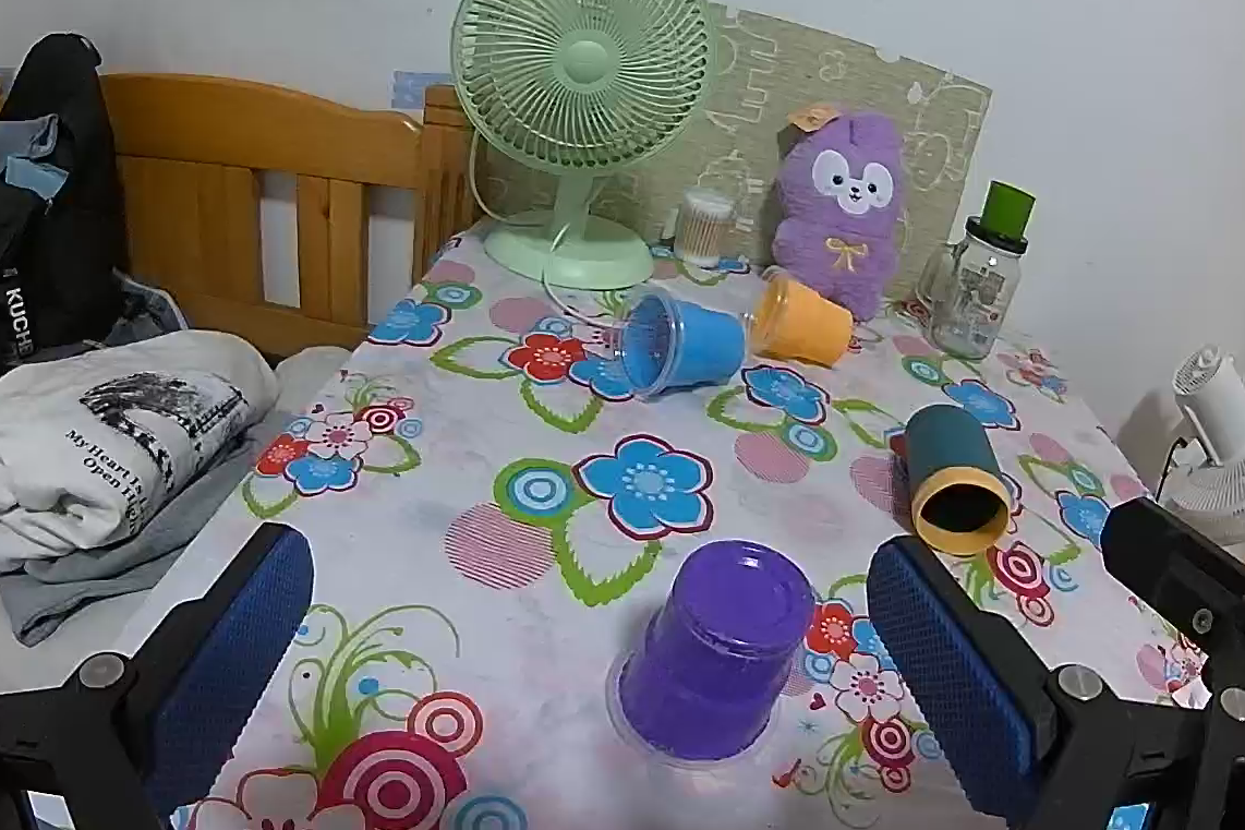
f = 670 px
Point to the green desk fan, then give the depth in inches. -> [580, 98], 20.2 in
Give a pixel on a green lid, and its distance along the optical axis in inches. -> [1006, 211], 22.6 in
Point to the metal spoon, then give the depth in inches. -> not found
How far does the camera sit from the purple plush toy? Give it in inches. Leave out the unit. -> 25.3
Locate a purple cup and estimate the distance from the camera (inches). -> [716, 651], 8.2 in
